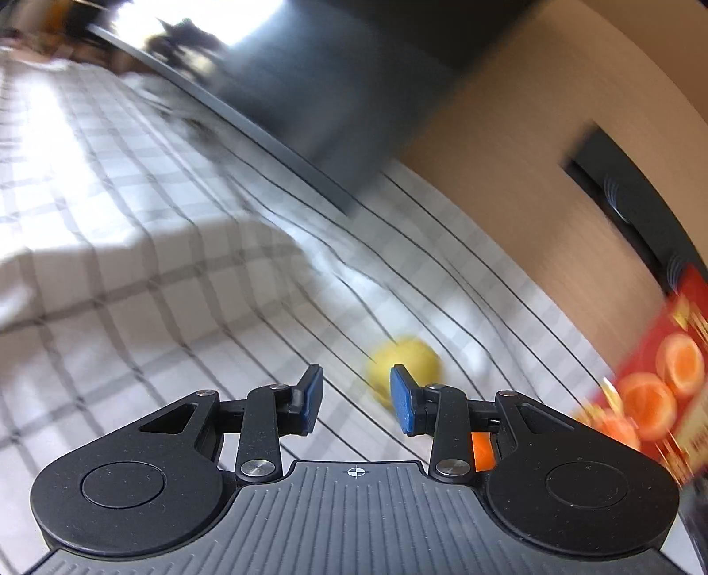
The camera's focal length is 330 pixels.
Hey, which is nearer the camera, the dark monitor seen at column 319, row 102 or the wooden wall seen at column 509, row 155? the dark monitor
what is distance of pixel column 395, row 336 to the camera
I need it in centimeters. 33.0 centimeters
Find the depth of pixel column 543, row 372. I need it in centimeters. 39.0 centimeters
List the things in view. There is a black and grey gripper with blue fingertip pads, a white cloth with dark grid lines, a round yellow object, an orange object, a red printed package, a dark panel, a black object and a tan wood-like surface.
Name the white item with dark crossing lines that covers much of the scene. A checked cloth
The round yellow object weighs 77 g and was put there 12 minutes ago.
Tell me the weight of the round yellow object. The round yellow object weighs 77 g.
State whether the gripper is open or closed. It is open.
